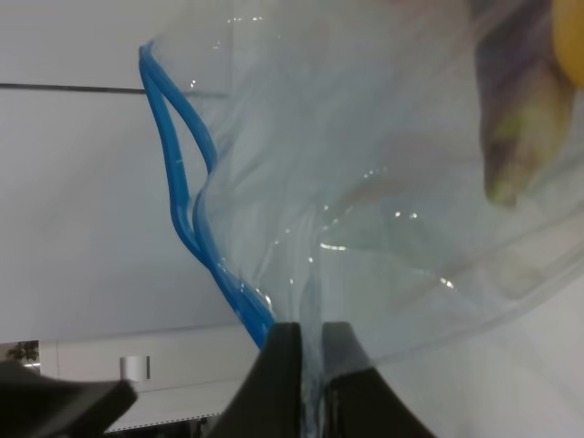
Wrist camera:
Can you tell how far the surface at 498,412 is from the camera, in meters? That's 0.290 m.
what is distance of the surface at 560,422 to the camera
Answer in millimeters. Around 252 mm.
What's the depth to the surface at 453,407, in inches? Estimated at 12.7 in.
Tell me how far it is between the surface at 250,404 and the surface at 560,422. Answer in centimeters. Around 21.9 cm, point to point.
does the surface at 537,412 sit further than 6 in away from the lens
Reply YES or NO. YES
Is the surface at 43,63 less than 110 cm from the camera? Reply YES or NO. YES
